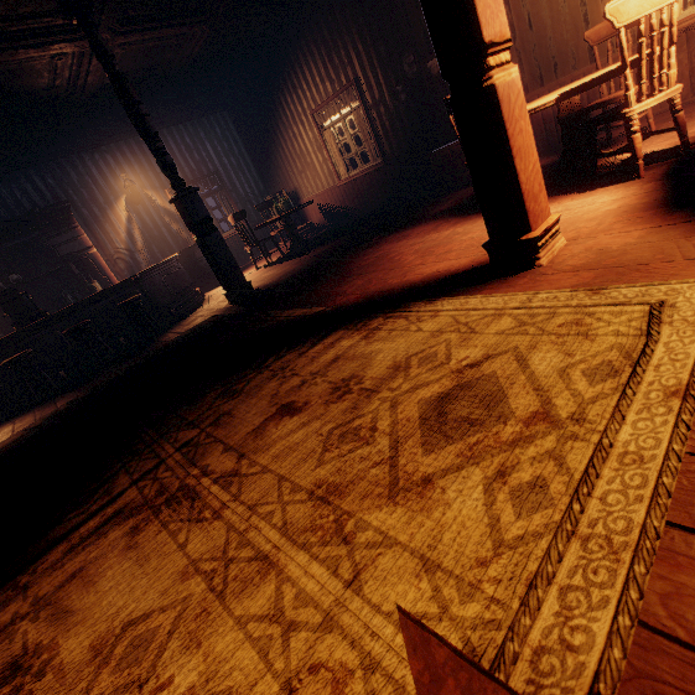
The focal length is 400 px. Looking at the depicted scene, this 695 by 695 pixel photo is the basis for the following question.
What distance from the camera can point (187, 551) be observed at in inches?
57.1

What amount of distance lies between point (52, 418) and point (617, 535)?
504cm

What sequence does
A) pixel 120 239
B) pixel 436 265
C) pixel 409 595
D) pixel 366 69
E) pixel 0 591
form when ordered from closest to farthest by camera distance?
1. pixel 409 595
2. pixel 0 591
3. pixel 436 265
4. pixel 366 69
5. pixel 120 239

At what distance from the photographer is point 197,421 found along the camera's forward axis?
247cm

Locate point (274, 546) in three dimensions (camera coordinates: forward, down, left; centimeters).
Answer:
(129, 65, 24)

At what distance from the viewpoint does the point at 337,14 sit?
7240mm

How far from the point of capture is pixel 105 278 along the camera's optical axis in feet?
29.5

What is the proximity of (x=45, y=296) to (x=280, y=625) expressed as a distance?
9904 mm

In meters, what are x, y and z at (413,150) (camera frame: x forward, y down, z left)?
(7.68, -3.82, -1.28)

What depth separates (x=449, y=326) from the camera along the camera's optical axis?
2.17 meters

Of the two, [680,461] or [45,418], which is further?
[45,418]

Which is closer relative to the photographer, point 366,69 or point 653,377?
point 653,377

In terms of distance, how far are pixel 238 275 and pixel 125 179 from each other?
19.0 feet

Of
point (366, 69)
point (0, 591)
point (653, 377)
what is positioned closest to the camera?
point (653, 377)

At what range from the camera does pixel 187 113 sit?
33.3ft

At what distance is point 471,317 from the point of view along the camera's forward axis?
2.15 m

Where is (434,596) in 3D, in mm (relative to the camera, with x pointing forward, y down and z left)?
(946, 595, -207)

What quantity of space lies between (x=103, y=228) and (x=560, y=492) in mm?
10667

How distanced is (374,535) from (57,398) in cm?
579

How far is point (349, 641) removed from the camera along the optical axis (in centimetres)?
94

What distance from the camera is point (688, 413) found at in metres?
1.09

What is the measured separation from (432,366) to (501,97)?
1505 mm

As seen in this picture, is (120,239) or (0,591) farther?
(120,239)
